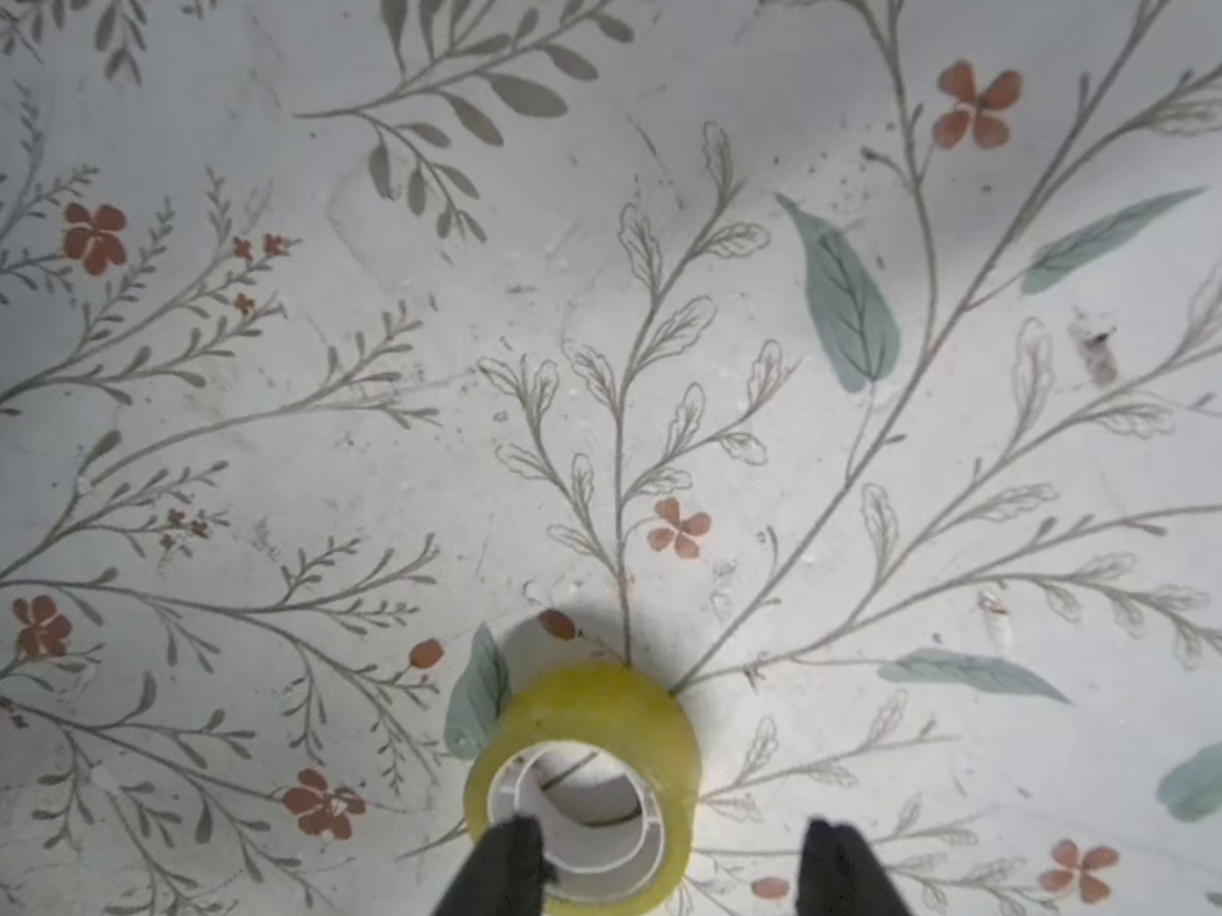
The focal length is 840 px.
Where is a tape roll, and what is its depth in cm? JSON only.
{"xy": [602, 713], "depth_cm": 16.4}
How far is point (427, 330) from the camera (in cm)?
16.2
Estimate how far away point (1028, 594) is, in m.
0.157
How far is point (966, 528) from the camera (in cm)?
15.6
